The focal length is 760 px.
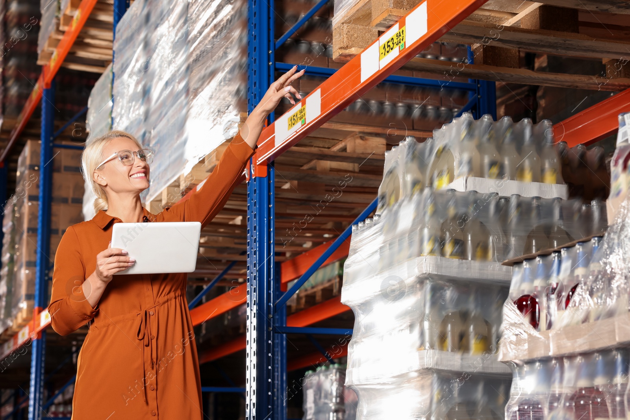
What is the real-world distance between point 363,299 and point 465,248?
0.53 m

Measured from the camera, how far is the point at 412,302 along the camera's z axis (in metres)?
2.64

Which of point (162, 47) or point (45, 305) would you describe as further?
point (45, 305)

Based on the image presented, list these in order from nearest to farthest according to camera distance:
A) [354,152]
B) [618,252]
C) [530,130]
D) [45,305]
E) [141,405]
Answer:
[618,252]
[141,405]
[530,130]
[354,152]
[45,305]

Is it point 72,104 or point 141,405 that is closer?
point 141,405

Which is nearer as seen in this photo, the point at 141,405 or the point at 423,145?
the point at 141,405

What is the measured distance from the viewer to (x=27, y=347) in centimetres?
1248

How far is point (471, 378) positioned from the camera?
2.58m

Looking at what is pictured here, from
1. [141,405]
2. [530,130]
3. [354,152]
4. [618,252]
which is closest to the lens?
[618,252]

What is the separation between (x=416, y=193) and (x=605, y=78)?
132 centimetres

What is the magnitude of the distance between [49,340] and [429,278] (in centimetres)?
1118

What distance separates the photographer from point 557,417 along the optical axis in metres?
2.06

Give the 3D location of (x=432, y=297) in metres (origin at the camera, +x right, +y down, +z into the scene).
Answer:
(0.40, 0.30, 2.58)

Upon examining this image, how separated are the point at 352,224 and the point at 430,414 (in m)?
1.25

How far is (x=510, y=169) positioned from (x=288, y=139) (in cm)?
135

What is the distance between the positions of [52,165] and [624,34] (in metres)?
7.84

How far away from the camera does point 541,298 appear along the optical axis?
2180 mm

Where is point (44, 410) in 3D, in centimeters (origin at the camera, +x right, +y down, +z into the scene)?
(-337, 249, 948)

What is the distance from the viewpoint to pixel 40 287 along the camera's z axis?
30.1 feet

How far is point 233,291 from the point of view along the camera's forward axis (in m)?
7.89

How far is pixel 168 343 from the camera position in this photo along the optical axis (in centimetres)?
261

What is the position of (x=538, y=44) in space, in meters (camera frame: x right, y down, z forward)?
(0.88, -0.65, 3.01)

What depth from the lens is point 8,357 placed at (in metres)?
12.6
